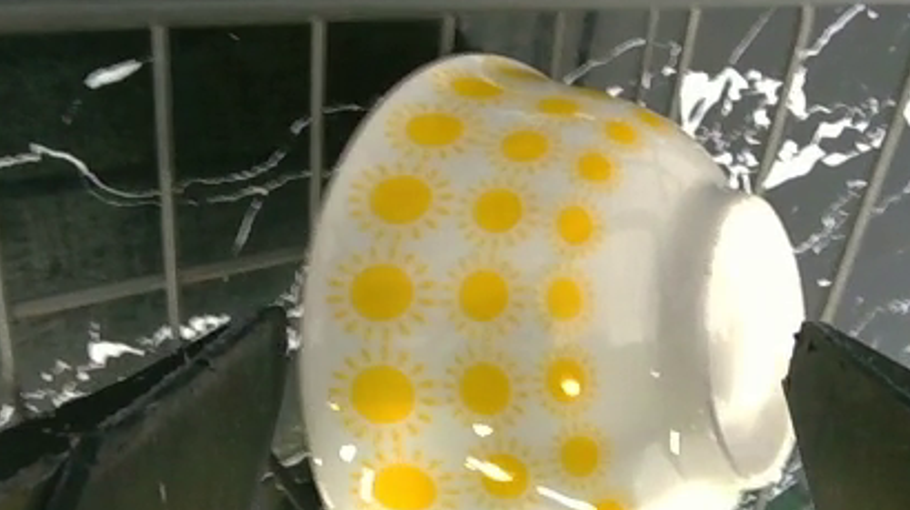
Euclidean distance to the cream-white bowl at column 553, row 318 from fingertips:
1.4 centimetres.
